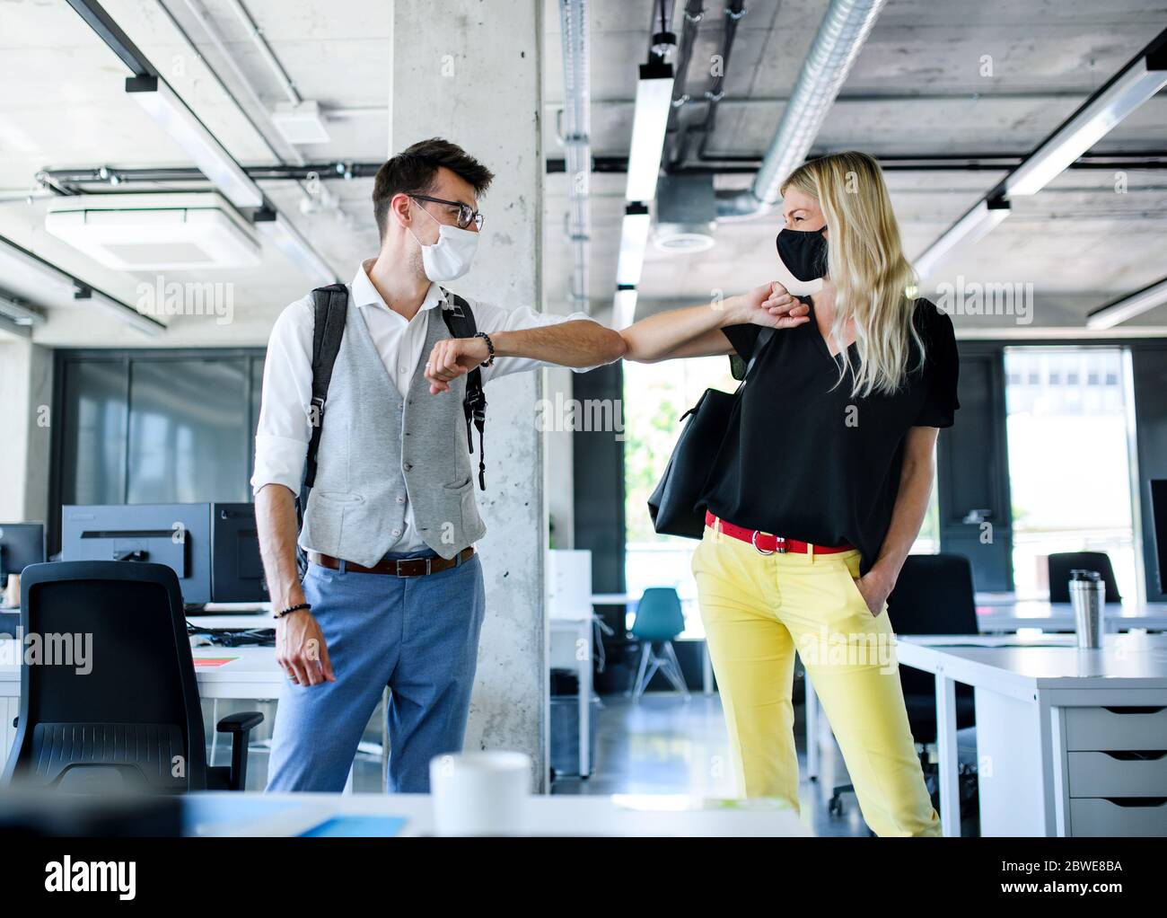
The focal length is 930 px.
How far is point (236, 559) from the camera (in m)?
3.383
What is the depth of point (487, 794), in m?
0.633
